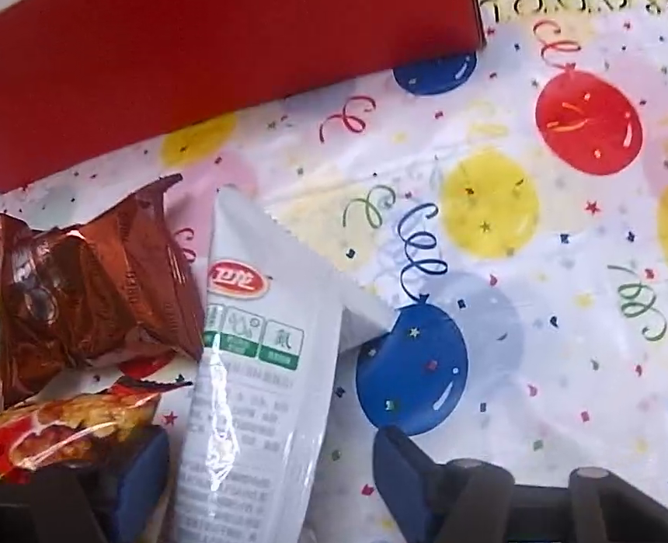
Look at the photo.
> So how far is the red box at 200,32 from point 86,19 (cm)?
Approximately 4.6 cm
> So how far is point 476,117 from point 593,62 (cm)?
Approximately 6.2 cm
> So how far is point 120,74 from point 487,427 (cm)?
Approximately 20.3 cm
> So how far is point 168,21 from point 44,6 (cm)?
Approximately 5.0 cm
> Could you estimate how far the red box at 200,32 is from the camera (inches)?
Approximately 8.5 in
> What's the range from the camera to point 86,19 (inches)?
Approximately 7.7 in
